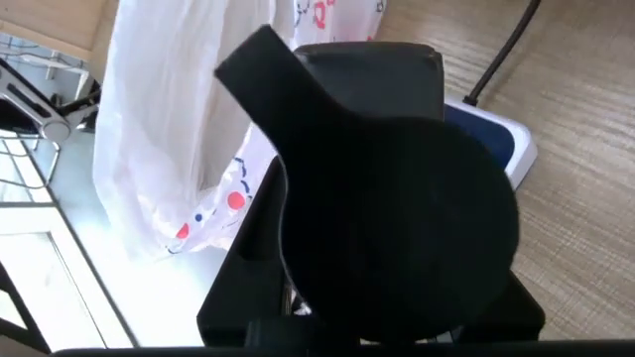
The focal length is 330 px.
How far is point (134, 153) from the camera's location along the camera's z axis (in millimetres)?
312

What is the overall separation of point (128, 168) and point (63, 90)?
2.422m

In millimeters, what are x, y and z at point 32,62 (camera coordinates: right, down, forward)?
(-1897, -755, 2152)

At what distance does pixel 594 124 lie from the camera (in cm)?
17.2

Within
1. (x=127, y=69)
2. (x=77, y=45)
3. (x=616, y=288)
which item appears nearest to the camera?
(x=616, y=288)

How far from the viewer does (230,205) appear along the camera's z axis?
0.246 m

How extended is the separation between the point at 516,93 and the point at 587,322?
0.425 ft

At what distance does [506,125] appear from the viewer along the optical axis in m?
0.187

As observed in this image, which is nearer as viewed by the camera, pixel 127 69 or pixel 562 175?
pixel 562 175

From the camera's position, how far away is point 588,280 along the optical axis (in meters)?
0.166

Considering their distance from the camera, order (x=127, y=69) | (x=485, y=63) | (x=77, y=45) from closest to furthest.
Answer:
(x=485, y=63), (x=127, y=69), (x=77, y=45)

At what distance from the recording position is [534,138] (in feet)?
0.612

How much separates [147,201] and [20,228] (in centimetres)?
267.5

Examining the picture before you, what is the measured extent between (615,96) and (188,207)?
34.3cm

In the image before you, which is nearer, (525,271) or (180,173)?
(525,271)

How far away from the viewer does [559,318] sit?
0.170 metres

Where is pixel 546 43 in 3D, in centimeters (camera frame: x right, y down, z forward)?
(13.4, -7.8, 18.9)

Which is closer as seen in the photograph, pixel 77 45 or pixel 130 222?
pixel 130 222

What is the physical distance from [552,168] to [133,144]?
335mm

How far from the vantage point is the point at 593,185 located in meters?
0.169

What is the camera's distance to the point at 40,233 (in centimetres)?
223.2

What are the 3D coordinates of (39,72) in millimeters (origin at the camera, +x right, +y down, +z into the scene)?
(-1876, -699, 2180)

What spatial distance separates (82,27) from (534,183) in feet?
2.222
